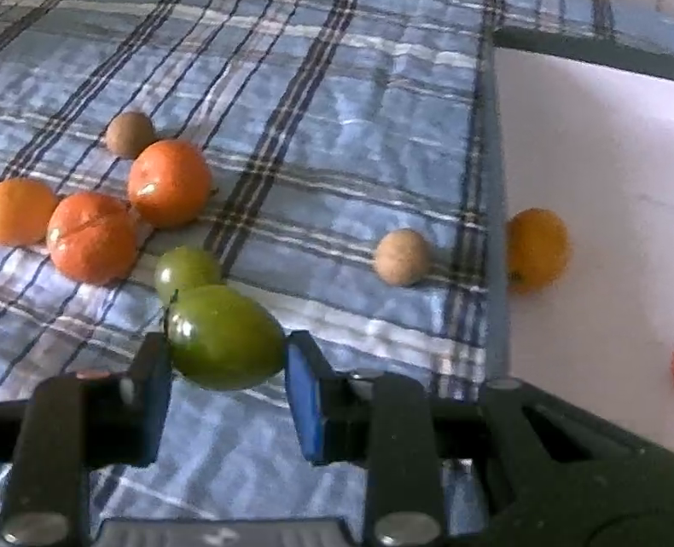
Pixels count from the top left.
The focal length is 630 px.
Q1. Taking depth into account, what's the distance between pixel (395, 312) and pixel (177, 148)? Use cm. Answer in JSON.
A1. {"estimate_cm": 11.8}

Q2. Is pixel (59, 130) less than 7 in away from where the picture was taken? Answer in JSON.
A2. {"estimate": false}

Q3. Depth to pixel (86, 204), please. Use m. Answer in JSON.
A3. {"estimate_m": 0.246}

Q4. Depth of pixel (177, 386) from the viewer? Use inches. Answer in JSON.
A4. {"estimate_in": 8.8}

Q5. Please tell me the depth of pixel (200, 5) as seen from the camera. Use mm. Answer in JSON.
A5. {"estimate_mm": 421}

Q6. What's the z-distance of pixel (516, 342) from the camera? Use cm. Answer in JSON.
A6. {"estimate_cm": 24.3}

